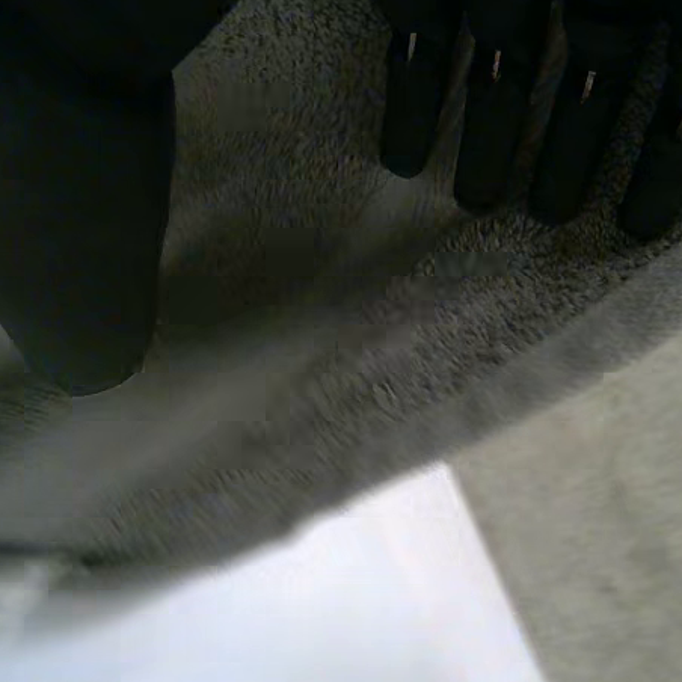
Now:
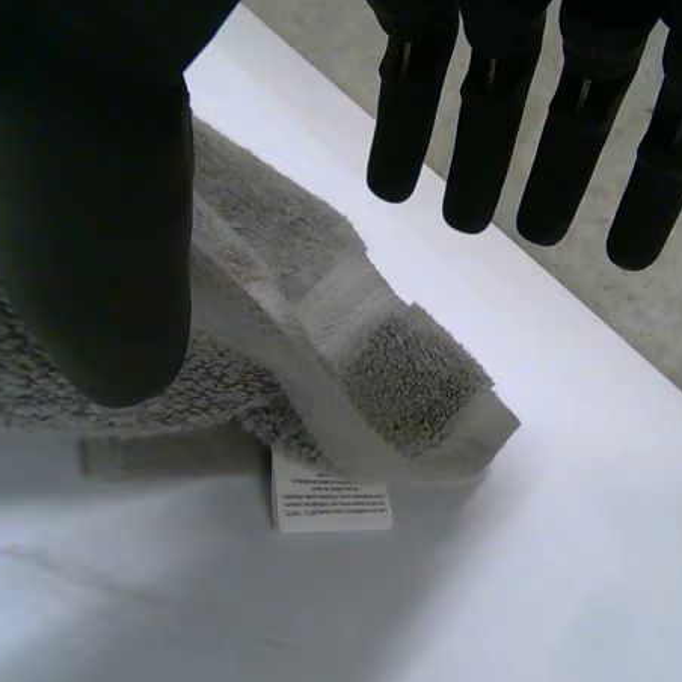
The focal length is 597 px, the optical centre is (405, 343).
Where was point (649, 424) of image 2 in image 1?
[434, 583]
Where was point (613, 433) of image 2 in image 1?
[397, 598]
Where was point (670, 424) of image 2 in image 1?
[452, 581]
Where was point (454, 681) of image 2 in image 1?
out of view
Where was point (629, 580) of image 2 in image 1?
out of view
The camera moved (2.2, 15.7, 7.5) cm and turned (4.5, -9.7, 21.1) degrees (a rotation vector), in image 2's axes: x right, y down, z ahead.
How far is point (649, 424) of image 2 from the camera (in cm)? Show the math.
Same point in image 1: (434, 583)
Lens distortion: small
Corrected for the turn = (434, 583) rotated by (-4.5, 9.7, -21.1) degrees = (638, 600)
Parallax in y = 600 - 424 = 176 px
Pixels from centre = 600 - 343 = 257 px
Depth = (focal length * move down - pixels from centre * move ahead) / parallax = (597 * 15.7 - 257 * 7.5) / 176 = (9372.9 - 1927.5) / 176 = 7445.4 / 176 = 42.3 cm
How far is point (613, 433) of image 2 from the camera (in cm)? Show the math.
Same point in image 1: (397, 598)
Lens distortion: small
Corrected for the turn = (397, 598) rotated by (-4.5, 9.7, -21.1) degrees = (606, 628)
Parallax in y = 628 - 433 = 195 px
Pixels from centre = 628 - 343 = 285 px
Depth = (focal length * move down - pixels from centre * move ahead) / parallax = (597 * 15.7 - 285 * 7.5) / 195 = (9372.9 - 2137.5) / 195 = 7235.4 / 195 = 37.1 cm
